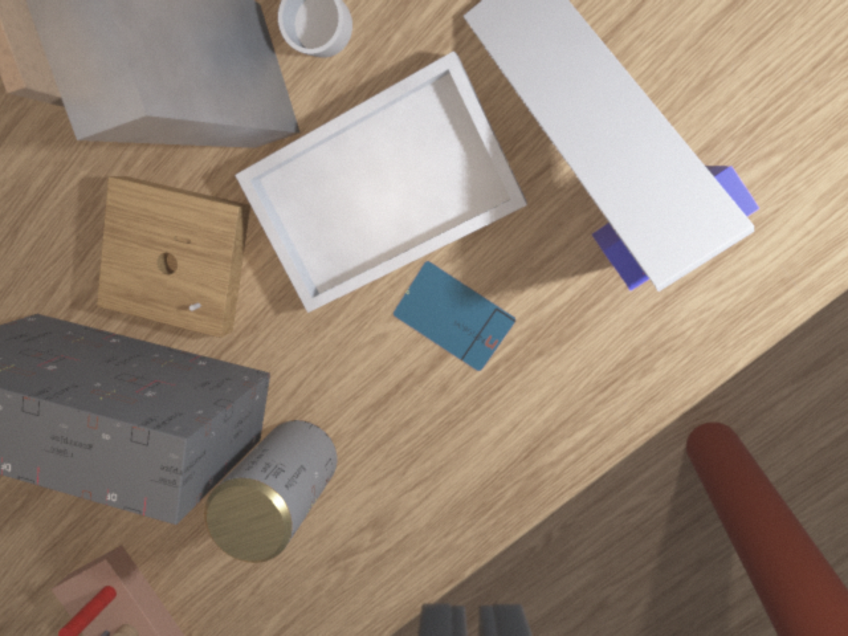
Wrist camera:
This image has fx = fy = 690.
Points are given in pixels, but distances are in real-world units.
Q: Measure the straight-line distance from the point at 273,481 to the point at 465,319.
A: 0.192 m.
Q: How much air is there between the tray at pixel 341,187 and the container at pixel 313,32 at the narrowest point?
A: 0.045 m.
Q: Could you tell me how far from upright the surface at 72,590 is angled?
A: 90 deg.
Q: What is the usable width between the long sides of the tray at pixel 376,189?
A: 0.102 m.
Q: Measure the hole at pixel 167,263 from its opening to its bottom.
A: 0.016 m.
